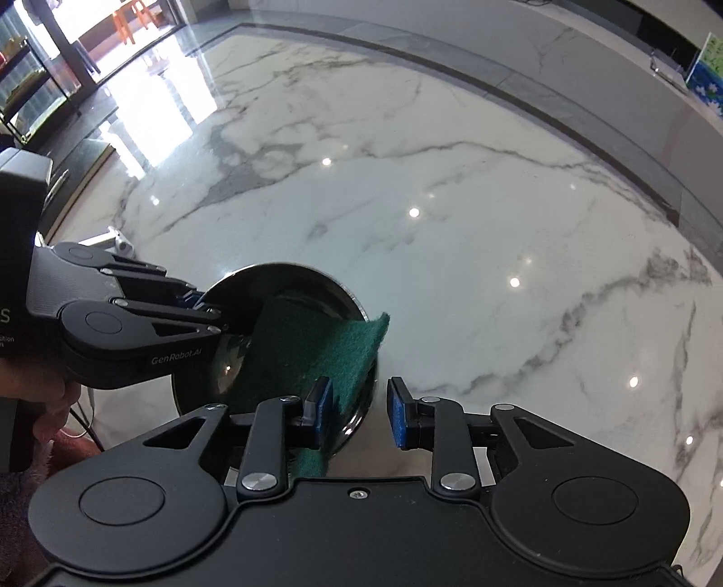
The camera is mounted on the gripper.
Q: What's the distance to pixel x=287, y=387 from the camera position?
a. 19 centimeters
b. 30 centimeters
A: a. 19 centimeters
Q: Camera distance of pixel x=263, y=259?
a. 125 centimeters
b. 30 centimeters
c. 61 centimeters
A: b. 30 centimeters
Q: closer one? pixel x=401, y=57 / pixel x=426, y=328
a. pixel x=426, y=328
b. pixel x=401, y=57
A: a. pixel x=426, y=328
